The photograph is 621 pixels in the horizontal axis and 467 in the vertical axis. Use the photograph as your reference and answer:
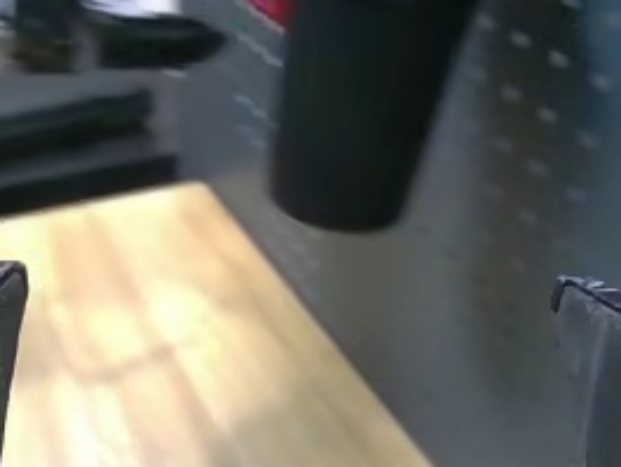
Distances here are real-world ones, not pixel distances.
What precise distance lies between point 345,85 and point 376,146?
0.027 meters

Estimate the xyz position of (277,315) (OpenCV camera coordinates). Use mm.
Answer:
(-25, 58, 657)

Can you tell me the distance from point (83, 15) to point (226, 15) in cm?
27.6

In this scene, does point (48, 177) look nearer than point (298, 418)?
No

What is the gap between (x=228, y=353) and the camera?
615mm

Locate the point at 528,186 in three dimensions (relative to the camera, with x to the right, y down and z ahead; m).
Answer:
(0.093, -0.020, 0.414)

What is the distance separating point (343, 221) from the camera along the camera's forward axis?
1.217 ft

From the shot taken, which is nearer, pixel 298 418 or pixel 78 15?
pixel 78 15

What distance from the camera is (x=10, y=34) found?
1.323 ft

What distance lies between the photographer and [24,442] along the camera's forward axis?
0.530 metres

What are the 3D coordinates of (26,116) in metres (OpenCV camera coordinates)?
(-0.327, -0.134, 1.041)

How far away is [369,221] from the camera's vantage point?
1.223ft

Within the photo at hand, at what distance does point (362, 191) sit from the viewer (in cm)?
36.4

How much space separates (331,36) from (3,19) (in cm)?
15.9

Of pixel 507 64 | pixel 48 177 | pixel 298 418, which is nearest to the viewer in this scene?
pixel 507 64

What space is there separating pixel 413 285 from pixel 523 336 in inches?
3.67

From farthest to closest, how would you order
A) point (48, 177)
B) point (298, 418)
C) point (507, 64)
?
1. point (48, 177)
2. point (298, 418)
3. point (507, 64)

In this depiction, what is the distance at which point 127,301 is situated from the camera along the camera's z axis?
25.92 inches

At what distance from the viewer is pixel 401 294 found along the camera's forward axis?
1.754 ft

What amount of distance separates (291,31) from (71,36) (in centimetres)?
12.7

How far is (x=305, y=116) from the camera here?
1.163 ft

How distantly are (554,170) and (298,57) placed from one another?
121mm
